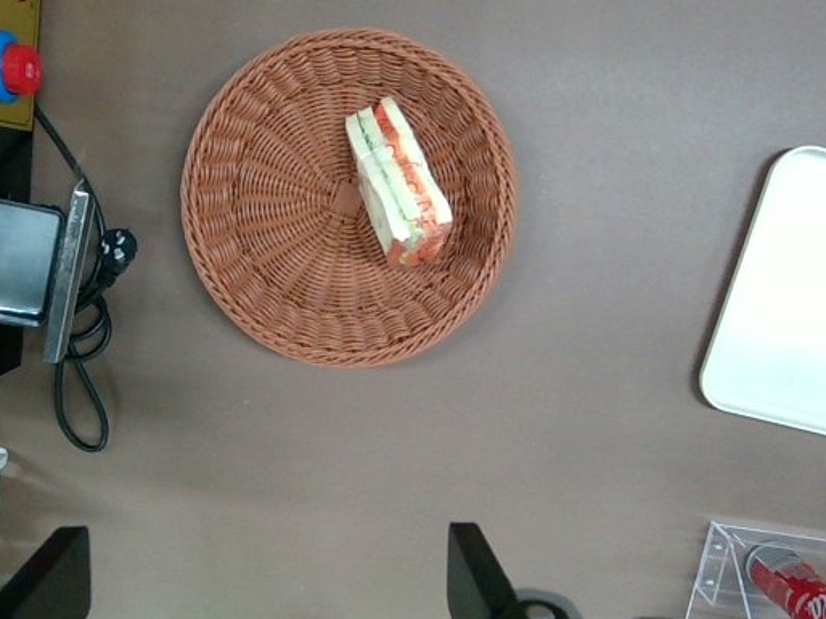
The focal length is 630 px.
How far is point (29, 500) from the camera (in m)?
0.64
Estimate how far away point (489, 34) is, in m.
0.57
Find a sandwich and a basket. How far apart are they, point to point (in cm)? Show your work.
Sandwich: pixel (397, 184), depth ≈ 49.4 cm
Basket: pixel (262, 209), depth ≈ 58.2 cm
Offset across the image ≈ 12.0 cm
Depth offset = 58.2 − 49.4 = 8.8 cm
Straight-line distance = √(offset across the image² + depth offset²) = √(12.0² + 8.8²) = 14.9 cm
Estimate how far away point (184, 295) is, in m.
0.61
